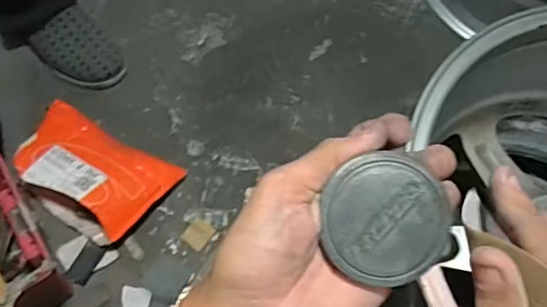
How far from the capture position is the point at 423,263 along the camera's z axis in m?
0.268

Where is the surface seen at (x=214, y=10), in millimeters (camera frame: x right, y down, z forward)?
(-109, -264, 990)

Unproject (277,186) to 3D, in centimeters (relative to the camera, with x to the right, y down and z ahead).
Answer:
(0.2, 1.6, 25.9)

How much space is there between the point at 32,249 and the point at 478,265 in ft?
1.907

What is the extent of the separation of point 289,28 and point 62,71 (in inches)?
15.70

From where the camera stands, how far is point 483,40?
1.753 ft

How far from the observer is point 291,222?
25.3 cm

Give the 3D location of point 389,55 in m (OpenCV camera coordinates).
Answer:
(0.209, -0.177, 0.969)

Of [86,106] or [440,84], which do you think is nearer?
[440,84]

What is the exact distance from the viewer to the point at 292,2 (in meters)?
1.014

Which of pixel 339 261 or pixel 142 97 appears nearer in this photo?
pixel 339 261

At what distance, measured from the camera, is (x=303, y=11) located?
1.007 meters

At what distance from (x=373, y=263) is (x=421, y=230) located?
0.029m

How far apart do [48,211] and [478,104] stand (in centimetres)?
62.6

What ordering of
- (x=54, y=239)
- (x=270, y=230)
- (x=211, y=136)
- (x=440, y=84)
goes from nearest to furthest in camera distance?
(x=270, y=230), (x=440, y=84), (x=54, y=239), (x=211, y=136)

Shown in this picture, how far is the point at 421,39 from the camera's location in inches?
38.60

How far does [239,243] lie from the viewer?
0.251 meters

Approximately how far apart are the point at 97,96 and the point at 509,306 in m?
0.799

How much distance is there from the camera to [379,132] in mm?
275

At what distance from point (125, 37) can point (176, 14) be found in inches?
4.13

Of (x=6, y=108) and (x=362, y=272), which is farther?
(x=6, y=108)

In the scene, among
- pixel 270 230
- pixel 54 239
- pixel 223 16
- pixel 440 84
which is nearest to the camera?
pixel 270 230

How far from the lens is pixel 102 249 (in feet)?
2.565
